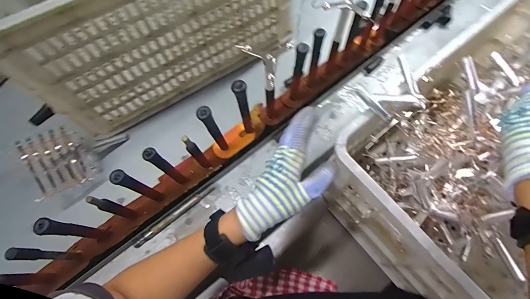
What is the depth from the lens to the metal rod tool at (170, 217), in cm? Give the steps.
Opposite edges: (134, 247), (216, 185)
True size across the line of sight ≈ 19.1 cm
Apparent size = √((216 - 134)² + (247 - 185)²) = 103 px
Focal length ≈ 290 px
Depth = focal length × true size / apparent size = 290 × 19.1 / 103 = 53.8 cm
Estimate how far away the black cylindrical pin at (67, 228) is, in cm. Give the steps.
Opposite edges: (32, 226), (110, 231)
True size across the line of sight ≈ 11.8 cm
Apparent size = √((110 - 32)² + (231 - 226)²) = 78 px
Depth = focal length × true size / apparent size = 290 × 11.8 / 78 = 43.9 cm
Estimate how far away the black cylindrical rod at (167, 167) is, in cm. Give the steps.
Opposite edges: (144, 149), (182, 184)
True size across the line of sight ≈ 8.5 cm
Apparent size = √((182 - 144)² + (184 - 149)²) = 52 px
Depth = focal length × true size / apparent size = 290 × 8.5 / 52 = 47.4 cm
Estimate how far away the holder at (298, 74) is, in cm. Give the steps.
Opposite edges: (303, 42), (291, 100)
True size across the line of sight ≈ 10.6 cm
Apparent size = √((303 - 291)² + (100 - 42)²) = 59 px
Depth = focal length × true size / apparent size = 290 × 10.6 / 59 = 52.1 cm
